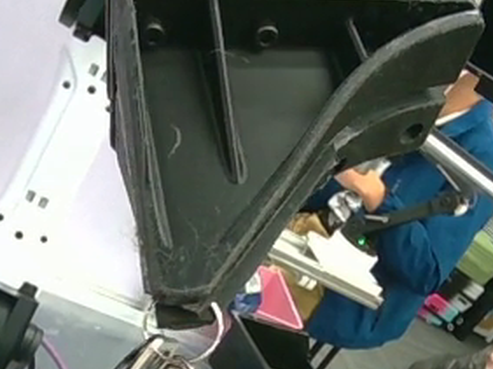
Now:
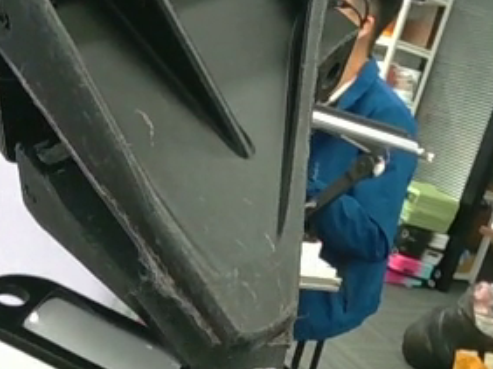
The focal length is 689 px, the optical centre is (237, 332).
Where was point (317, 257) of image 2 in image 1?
[367, 271]
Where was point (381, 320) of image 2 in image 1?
[393, 347]
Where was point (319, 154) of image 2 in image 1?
[403, 174]
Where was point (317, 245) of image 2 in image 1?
[373, 259]
